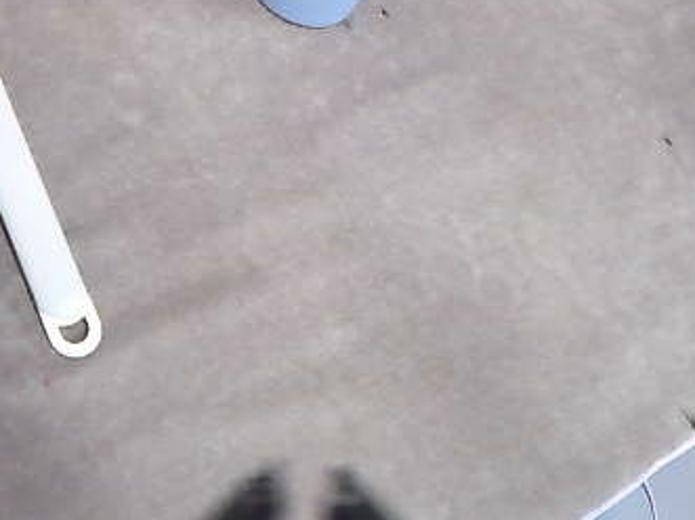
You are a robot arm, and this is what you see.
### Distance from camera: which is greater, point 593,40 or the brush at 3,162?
Point 593,40.

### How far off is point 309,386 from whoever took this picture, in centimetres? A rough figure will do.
Approx. 38 centimetres.

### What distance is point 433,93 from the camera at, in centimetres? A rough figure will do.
Approx. 48 centimetres.

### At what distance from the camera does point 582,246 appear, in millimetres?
Approx. 465 millimetres.

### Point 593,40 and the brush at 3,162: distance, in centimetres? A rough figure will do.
Approx. 33 centimetres.

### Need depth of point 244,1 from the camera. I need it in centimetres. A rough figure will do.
Approx. 47 centimetres.

